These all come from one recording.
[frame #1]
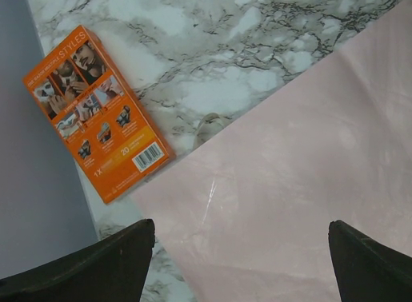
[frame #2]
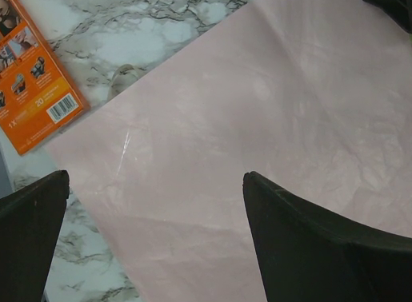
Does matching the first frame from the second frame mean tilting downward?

no

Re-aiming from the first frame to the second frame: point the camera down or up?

down

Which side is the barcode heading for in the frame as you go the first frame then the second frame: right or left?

left

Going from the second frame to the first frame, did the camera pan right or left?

left

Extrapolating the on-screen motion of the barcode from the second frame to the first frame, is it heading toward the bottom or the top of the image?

the bottom

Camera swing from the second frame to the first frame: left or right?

left

